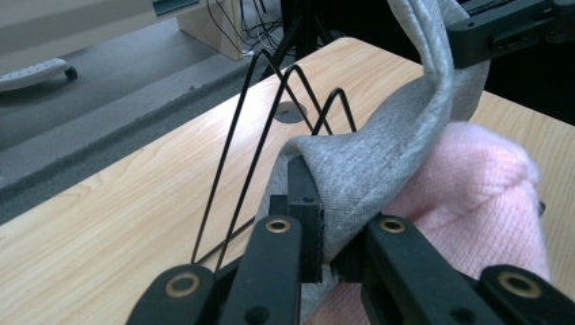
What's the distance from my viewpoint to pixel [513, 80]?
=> 1108 millimetres from the camera.
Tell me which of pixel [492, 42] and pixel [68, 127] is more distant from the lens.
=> Pixel [68, 127], I'd say.
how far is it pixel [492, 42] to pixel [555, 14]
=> That's roughly 30 millimetres.
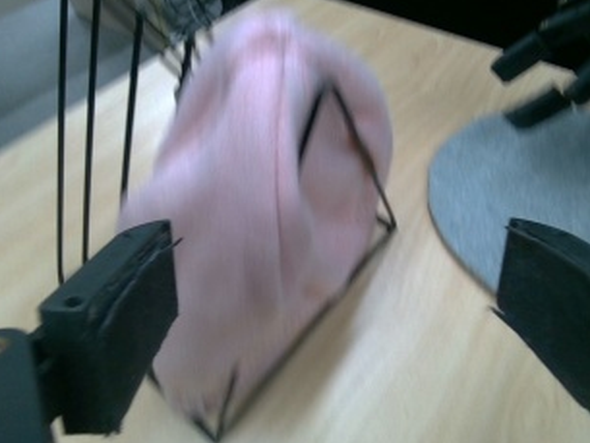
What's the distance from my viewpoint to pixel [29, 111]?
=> 1366 millimetres from the camera.
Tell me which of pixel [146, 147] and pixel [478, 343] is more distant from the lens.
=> Pixel [146, 147], I'd say.
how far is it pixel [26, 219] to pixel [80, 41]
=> That's roughly 1597 millimetres.
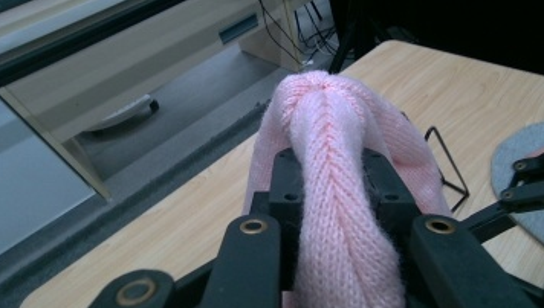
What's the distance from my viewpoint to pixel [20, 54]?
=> 1085 millimetres from the camera.
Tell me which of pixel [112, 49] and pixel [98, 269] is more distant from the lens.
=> Pixel [112, 49], I'd say.
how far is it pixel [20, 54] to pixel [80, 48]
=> That's roughly 339 millimetres.
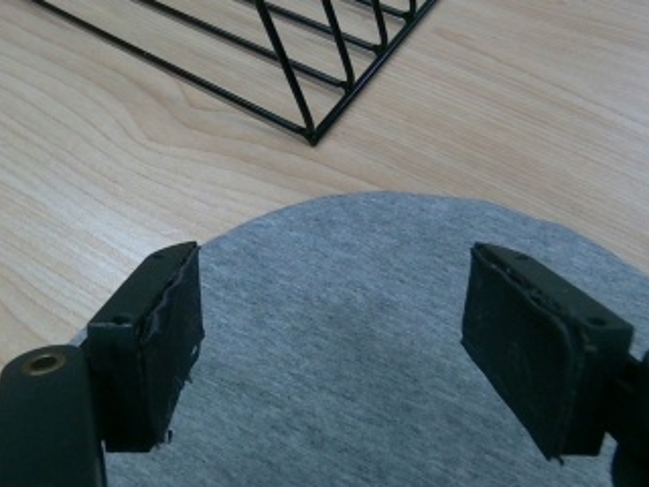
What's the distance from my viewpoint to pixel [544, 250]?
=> 159 millimetres from the camera.
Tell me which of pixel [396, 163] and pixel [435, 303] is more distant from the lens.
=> Pixel [396, 163], I'd say.
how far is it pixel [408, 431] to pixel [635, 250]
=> That's roughly 111 millimetres.
